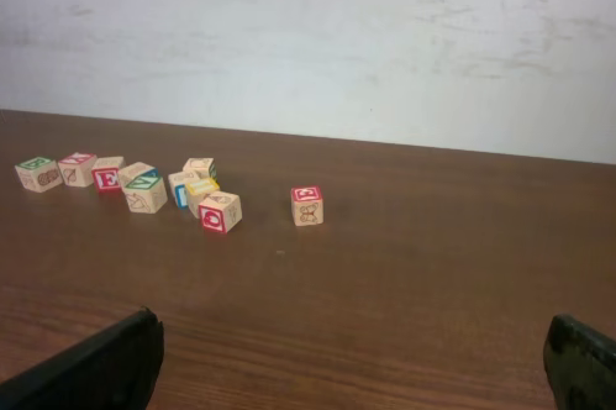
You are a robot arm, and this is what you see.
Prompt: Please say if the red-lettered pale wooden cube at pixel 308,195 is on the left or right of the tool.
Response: left

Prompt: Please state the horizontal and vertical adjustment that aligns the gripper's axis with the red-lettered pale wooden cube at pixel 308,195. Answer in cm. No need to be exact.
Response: 5 centimeters left / 11 centimeters down

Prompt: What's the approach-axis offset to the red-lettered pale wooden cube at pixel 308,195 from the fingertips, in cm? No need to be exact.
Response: 31 centimeters

